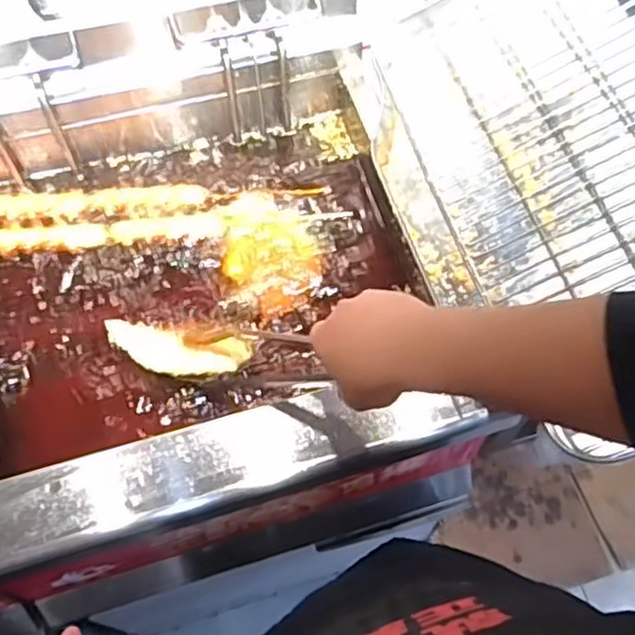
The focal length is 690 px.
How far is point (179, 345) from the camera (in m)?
0.683
